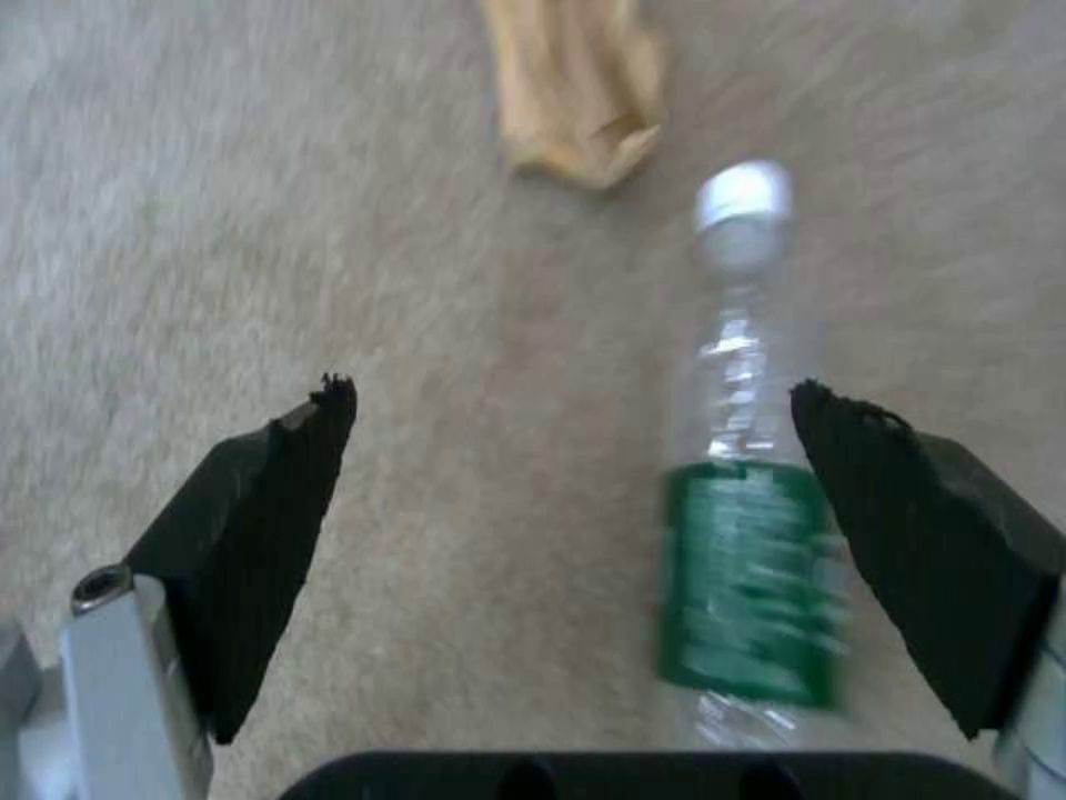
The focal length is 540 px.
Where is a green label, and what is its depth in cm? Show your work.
Pixel: (753, 607)
Endpoints: (667, 580), (836, 586)
Apparent size = √((836 − 667)² + (586 − 580)²) = 169 px
Actual size ≈ 4.9 cm
Depth = focal length × actual size / apparent size = 540 × 4.9 / 169 = 15.7 cm
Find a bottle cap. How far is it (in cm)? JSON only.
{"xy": [753, 187], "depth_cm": 21.5}
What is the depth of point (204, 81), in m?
0.315
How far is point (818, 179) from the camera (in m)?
0.227
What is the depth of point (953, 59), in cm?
22.1
